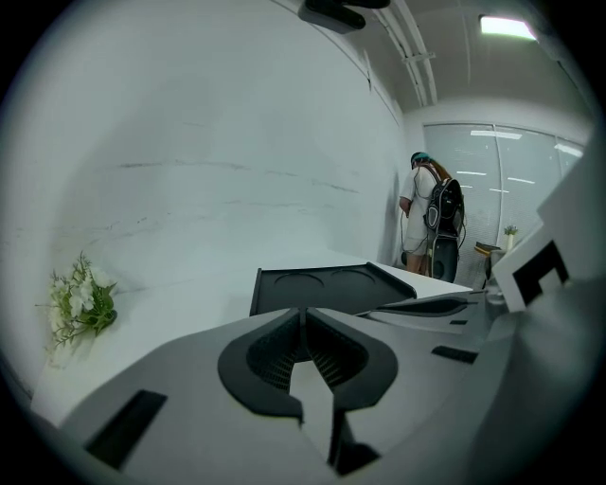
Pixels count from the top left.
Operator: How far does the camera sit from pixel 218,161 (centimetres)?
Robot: about 30.8 centimetres
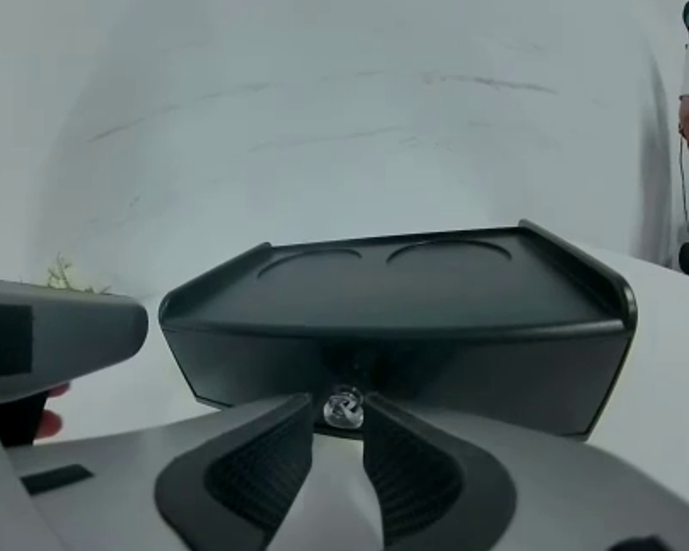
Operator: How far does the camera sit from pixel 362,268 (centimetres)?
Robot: about 16.4 centimetres
